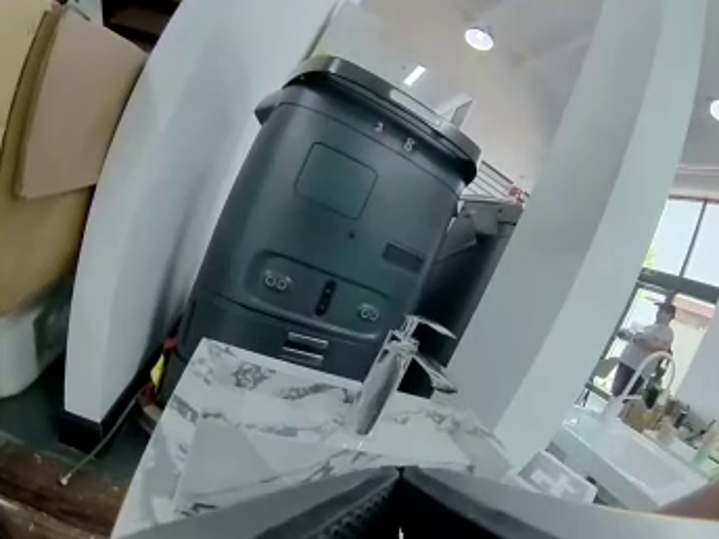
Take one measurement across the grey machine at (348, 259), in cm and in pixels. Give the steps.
Physical size ≈ 51.8 cm
Edge pixels: (220, 213), (423, 286)
Size in pixels = √((423 − 220)² + (286 − 213)²) = 216 px
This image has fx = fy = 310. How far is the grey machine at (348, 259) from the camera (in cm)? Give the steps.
Distance = focal length × physical size / size in pixels = 310 × 51.8 / 216 = 74.3 cm
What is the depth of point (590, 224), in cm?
55.0
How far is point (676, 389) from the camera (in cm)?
394.0
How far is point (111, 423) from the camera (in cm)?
58.2
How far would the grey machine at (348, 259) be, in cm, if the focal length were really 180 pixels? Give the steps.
Distance = focal length × physical size / size in pixels = 180 × 51.8 / 216 = 43.2 cm
